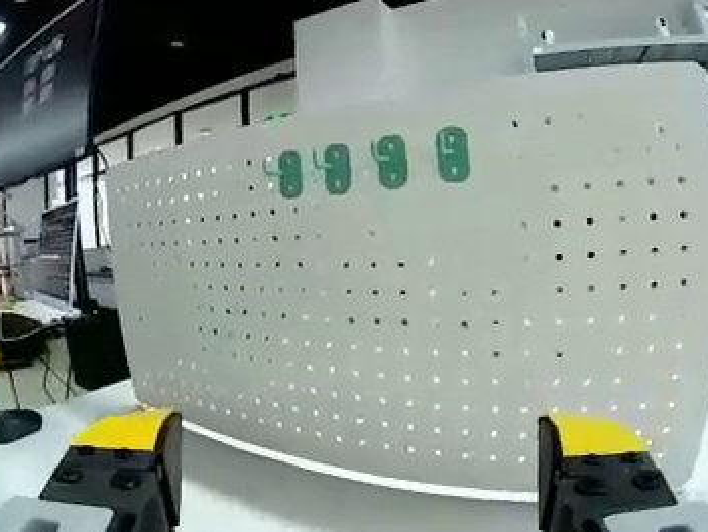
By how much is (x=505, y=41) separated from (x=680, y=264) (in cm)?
273.6

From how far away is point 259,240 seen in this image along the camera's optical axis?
16.67 inches

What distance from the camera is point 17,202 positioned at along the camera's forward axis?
11.991 feet

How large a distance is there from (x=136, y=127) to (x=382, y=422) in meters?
5.465

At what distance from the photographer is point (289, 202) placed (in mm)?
400

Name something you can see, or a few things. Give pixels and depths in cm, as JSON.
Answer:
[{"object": "white pegboard mounting plate", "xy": [430, 289], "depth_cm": 35.0}, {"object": "black mouse", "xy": [15, 424], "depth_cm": 43.7}, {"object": "dark screen", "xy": [47, 83], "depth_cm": 67.1}]

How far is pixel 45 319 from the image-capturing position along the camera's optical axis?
725mm

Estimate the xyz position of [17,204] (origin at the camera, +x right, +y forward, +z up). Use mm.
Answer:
(-3774, 3652, 569)

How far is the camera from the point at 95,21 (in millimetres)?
603

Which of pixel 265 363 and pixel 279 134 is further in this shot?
pixel 265 363

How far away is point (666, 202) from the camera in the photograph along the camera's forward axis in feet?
0.832

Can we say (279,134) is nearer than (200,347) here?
Yes

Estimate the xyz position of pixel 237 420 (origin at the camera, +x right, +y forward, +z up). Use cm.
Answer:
(-14.0, 48.4, -19.0)

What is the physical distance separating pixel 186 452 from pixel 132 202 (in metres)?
0.336

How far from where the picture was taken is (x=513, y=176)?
1.002 feet

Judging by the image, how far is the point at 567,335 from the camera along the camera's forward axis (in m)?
0.304

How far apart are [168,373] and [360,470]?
0.959ft

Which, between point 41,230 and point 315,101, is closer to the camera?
point 41,230
